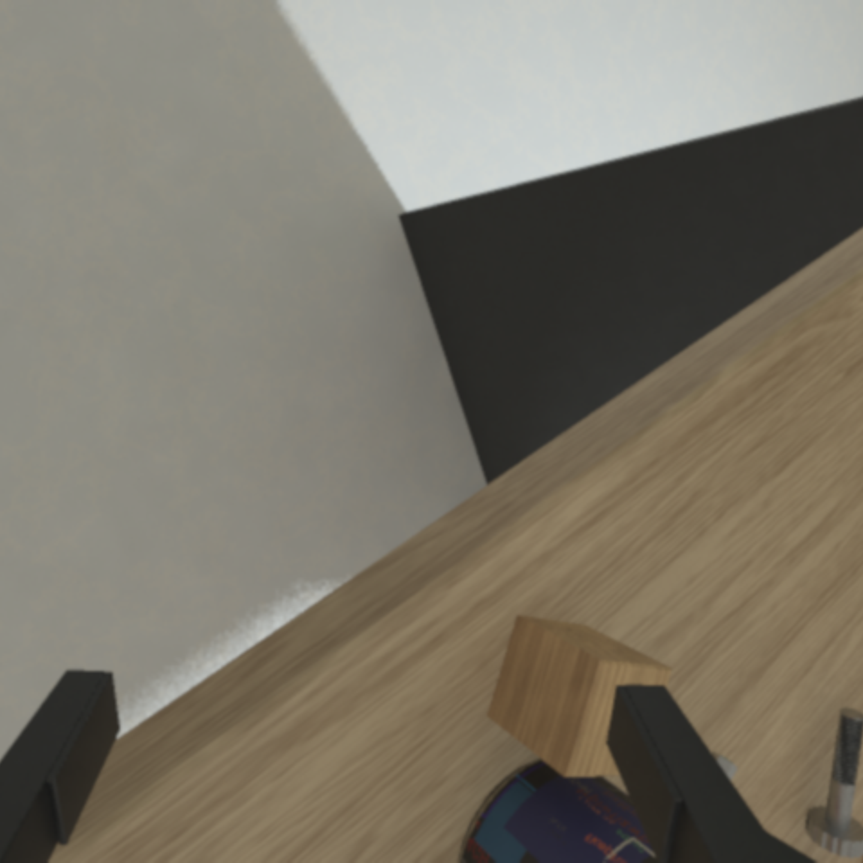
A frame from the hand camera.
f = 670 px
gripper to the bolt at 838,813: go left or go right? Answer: right
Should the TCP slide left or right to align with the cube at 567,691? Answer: right
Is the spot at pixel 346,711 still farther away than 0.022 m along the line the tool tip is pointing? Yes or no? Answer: yes
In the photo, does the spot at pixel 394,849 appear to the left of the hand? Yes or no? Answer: no
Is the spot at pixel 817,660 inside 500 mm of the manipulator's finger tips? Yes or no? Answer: yes
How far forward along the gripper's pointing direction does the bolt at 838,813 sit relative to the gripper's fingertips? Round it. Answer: 14 cm
